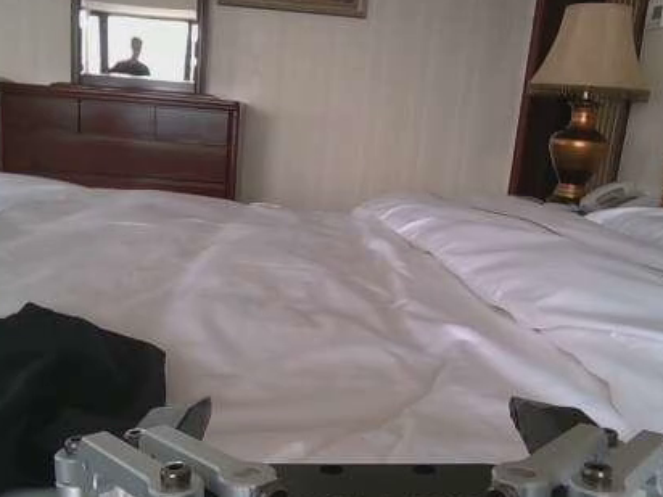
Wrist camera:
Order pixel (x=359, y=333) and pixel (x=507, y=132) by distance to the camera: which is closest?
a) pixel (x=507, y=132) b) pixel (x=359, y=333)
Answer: b
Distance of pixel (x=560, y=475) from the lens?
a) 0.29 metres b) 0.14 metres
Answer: b
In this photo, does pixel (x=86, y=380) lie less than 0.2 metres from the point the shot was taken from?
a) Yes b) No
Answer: b
